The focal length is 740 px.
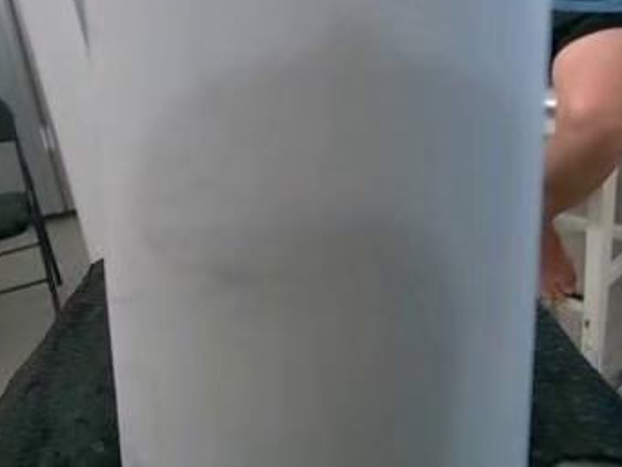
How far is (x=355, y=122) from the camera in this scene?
2.25 inches

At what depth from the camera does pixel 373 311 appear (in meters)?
0.06

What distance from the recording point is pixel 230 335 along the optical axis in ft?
0.19

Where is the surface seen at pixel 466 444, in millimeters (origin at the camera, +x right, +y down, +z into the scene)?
(13, 18, 65)

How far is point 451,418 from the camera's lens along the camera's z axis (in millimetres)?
64

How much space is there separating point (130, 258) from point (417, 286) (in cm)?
2.4

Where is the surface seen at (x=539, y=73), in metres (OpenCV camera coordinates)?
(0.019, -0.014, 0.064)

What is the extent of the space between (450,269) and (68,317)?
0.04m

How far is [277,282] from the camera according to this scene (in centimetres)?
5.9

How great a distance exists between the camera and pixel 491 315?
0.213 feet

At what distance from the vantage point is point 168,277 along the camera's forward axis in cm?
5.9

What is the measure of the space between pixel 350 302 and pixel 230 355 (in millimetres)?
10

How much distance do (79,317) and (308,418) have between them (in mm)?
27

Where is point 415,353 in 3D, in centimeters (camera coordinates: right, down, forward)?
(0.8, 1.0, 6.2)

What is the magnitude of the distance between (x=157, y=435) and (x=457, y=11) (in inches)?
1.60

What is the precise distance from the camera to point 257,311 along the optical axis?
0.194ft

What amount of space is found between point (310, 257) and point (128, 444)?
0.070 ft

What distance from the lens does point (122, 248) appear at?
6.1cm
